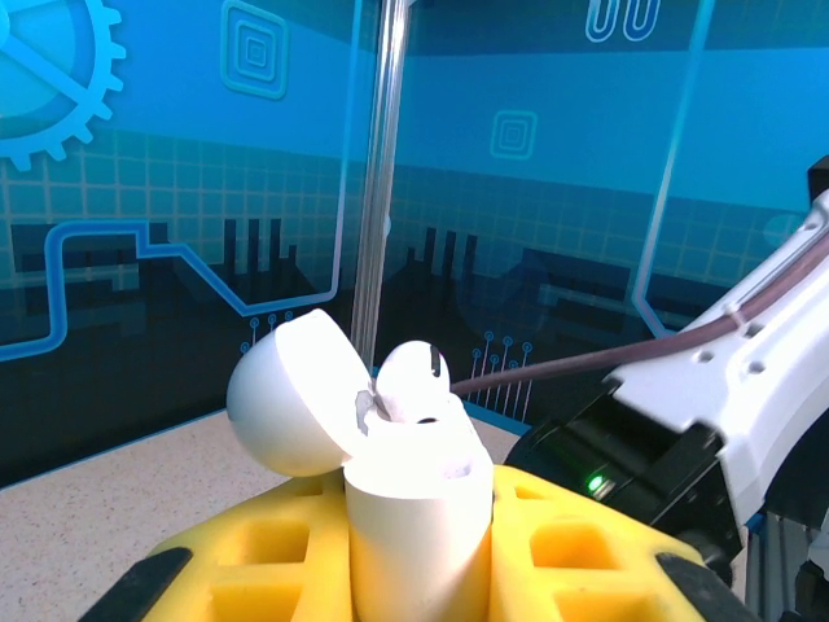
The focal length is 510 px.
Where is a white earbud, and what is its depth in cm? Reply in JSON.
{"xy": [412, 382], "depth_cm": 9.4}
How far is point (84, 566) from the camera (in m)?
0.47
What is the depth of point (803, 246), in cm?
23.1
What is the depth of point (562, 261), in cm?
80.9
